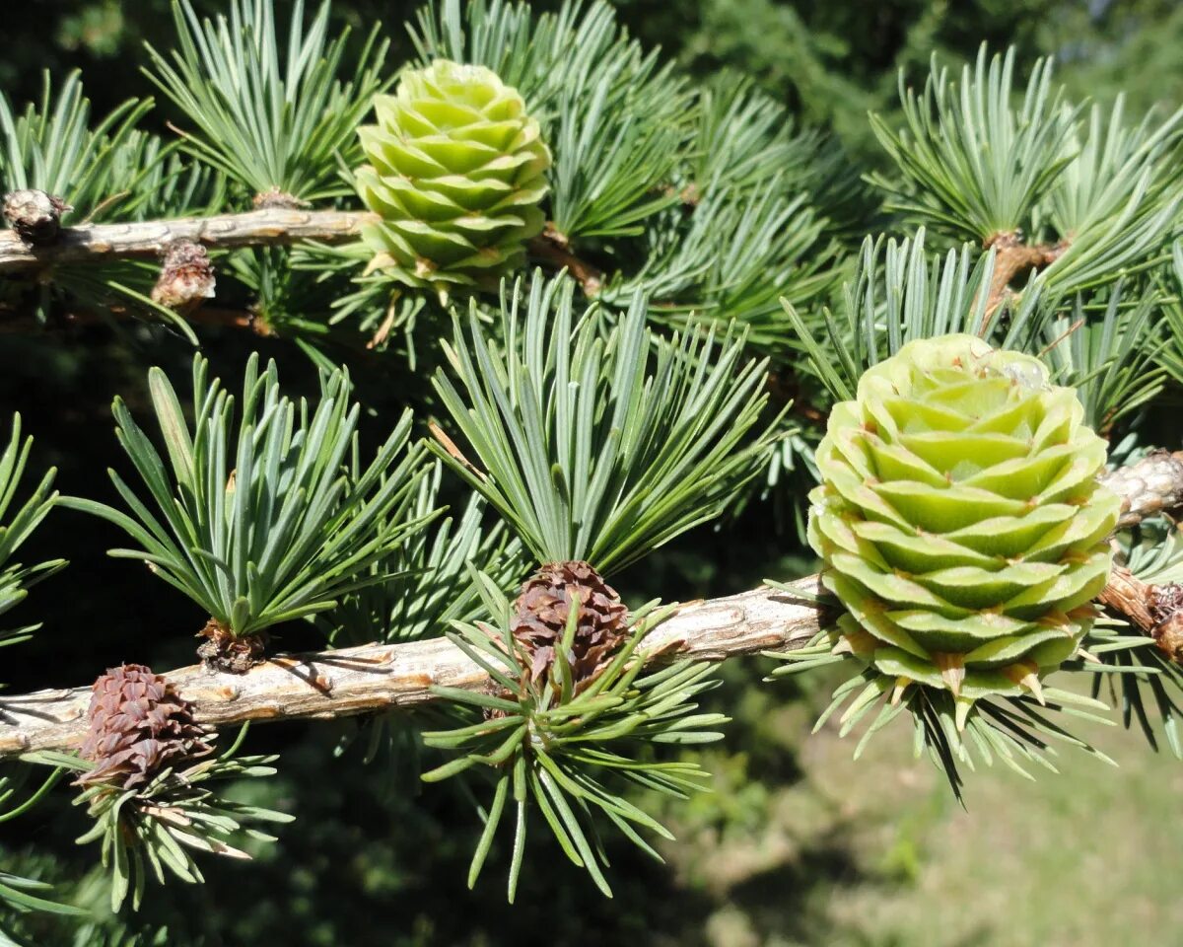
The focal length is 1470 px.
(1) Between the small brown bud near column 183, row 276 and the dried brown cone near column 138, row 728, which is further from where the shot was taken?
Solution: the small brown bud
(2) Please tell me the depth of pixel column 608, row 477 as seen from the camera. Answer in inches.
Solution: approx. 5.3 in
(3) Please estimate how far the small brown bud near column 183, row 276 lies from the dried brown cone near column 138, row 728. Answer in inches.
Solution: approx. 2.1 in
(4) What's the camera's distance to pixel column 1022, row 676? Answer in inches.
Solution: approx. 4.9 in
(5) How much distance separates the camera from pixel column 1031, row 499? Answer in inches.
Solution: approx. 4.9 in
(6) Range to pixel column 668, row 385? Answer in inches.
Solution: approx. 5.5 in
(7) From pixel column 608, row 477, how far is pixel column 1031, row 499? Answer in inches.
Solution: approx. 1.5 in
